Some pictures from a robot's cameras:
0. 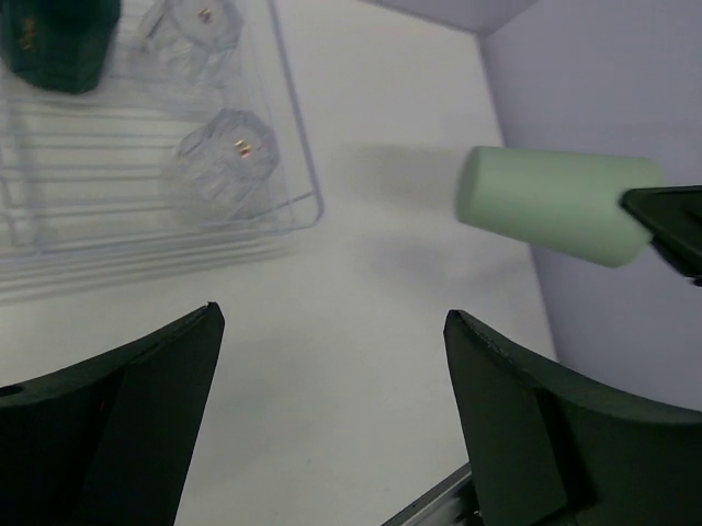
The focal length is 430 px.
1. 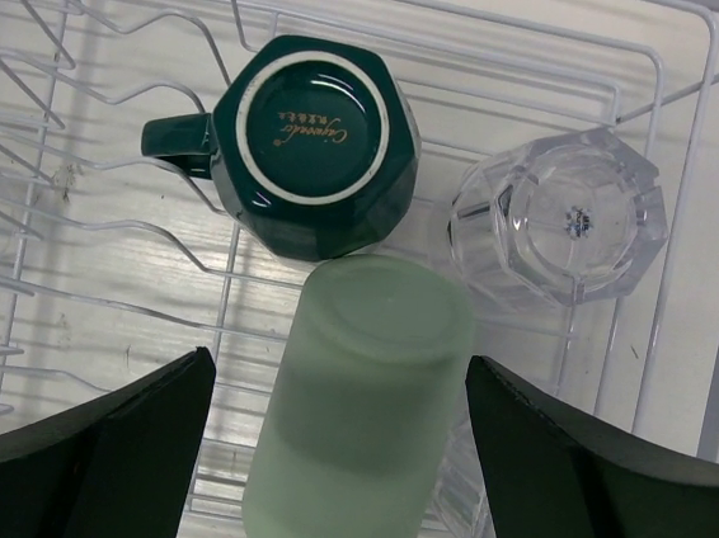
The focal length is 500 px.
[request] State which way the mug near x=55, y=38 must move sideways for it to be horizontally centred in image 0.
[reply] right
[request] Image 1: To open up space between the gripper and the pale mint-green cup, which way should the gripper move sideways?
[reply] left
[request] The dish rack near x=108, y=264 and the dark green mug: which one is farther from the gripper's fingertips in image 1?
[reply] the dish rack
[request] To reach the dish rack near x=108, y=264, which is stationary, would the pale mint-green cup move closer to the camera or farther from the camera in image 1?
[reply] farther
